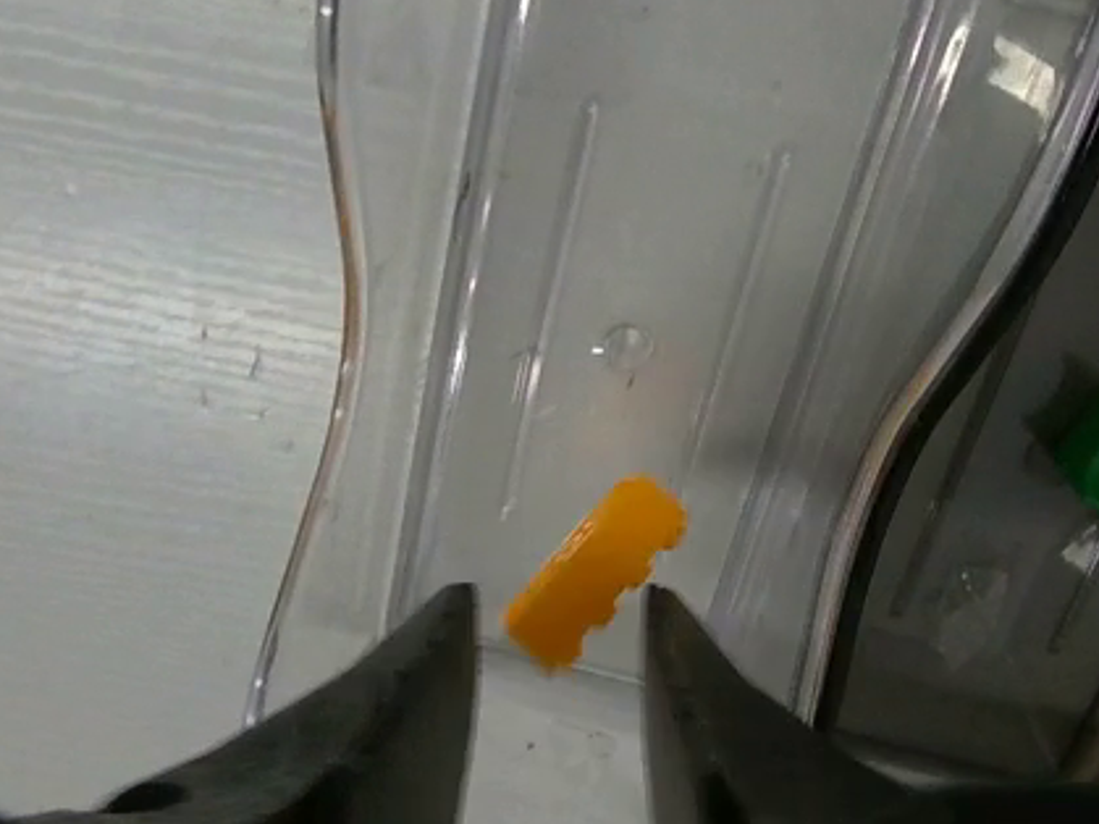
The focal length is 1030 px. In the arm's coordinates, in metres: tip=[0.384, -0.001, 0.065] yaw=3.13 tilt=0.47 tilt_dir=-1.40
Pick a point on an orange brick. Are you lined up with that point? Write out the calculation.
Orange brick: pixel (596, 570)
Going straight down, the gripper lands at: (566, 570)
Gap right in the picture ≈ 0.005 m
Gap up in the picture ≈ -0.001 m
Picture right, in the arm's axes = (cos(yaw), sin(yaw)) = (cos(3.13), sin(3.13)) = (-1.000, 0.012)
Picture up, in the arm's axes = (-sin(yaw), cos(yaw)) = (-0.012, -1.000)
Move = gap right * picture right + gap up * picture up = 0.005 * (-1.000, 0.012) + (-0.001) * (-0.012, -1.000) = (-0.005, 0.001) m
Goal = tip + move = (0.384, -0.001) + (-0.005, 0.001) = (0.379, 0.000) m
Distance to move = sqrt((-0.005)^2 + 0.001^2) = 0.005 m
Lined up (within 0.02 m)? 0.005 < 0.02, so yes
